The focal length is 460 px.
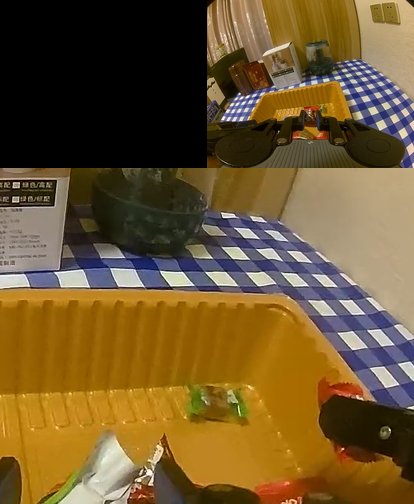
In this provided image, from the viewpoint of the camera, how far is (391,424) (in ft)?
0.539

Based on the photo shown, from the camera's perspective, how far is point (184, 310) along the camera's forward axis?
313 mm

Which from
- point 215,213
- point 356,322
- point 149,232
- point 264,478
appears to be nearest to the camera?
point 264,478

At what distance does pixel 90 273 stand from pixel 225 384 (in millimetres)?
169

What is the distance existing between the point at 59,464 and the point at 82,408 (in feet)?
0.157

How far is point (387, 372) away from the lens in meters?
0.460

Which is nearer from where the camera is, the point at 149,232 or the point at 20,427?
the point at 20,427

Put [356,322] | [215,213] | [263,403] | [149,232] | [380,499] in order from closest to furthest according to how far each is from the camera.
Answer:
[380,499]
[263,403]
[149,232]
[356,322]
[215,213]

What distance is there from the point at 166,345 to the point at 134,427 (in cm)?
6.1

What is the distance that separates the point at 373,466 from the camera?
268 millimetres

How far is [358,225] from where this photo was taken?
0.611 meters

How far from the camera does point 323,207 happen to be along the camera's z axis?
0.659 m

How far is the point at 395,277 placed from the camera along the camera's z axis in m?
0.571

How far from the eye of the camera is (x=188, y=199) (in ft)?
1.502

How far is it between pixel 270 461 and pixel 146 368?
0.355 feet

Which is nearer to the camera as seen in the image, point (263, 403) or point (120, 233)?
point (263, 403)

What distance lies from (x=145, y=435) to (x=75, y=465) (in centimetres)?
5.3

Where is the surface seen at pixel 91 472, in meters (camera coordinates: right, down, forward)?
(-0.058, 0.071, 0.226)

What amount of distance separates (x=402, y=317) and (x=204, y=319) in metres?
0.360

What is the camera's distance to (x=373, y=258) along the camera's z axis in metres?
0.597

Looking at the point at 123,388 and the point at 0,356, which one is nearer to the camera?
the point at 0,356

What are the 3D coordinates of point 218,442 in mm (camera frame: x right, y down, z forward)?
(9, 72, 308)

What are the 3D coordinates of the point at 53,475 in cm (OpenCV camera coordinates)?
(-8.6, 8.0, 24.5)
